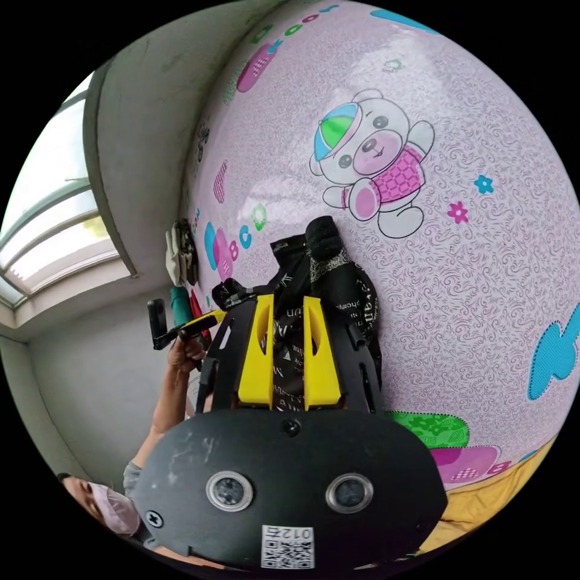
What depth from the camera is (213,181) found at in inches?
14.90

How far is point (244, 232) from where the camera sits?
0.316m

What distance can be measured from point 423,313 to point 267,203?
0.821 feet

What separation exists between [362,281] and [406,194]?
88 mm

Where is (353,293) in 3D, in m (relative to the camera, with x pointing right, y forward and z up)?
(0.058, 0.146, 0.002)

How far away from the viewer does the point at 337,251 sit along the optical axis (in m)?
0.150

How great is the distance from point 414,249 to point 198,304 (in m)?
1.093

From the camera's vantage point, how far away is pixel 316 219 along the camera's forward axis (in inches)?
6.12

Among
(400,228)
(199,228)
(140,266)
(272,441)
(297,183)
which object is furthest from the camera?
(140,266)

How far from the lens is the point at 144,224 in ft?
2.553

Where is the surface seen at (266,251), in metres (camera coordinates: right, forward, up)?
(-0.037, 0.276, 0.073)

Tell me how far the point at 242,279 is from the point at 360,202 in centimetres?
29.5

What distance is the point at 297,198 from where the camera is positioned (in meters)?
0.195

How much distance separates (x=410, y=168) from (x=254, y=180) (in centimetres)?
24.2

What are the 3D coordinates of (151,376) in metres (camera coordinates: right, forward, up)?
(-1.566, 1.427, -0.928)

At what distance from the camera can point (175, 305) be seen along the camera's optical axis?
94.3cm

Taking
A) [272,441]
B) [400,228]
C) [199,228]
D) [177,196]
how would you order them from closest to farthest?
[272,441] → [400,228] → [199,228] → [177,196]

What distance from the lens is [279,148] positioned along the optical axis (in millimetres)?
188

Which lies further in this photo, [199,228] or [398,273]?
[199,228]

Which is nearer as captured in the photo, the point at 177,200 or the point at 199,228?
the point at 199,228

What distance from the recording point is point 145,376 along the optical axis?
1.381 m

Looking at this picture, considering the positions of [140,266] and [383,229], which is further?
[140,266]

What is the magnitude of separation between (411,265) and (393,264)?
17 mm
